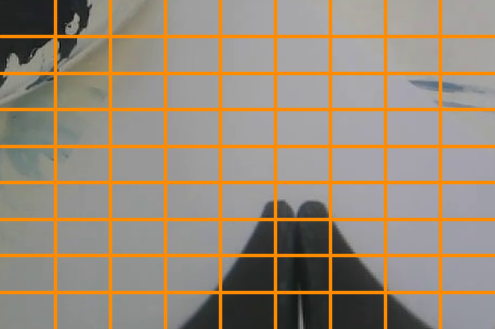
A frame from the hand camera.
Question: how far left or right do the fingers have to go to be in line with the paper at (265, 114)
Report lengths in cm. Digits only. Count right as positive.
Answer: -0.8

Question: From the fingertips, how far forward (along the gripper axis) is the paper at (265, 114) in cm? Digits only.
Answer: 11.6

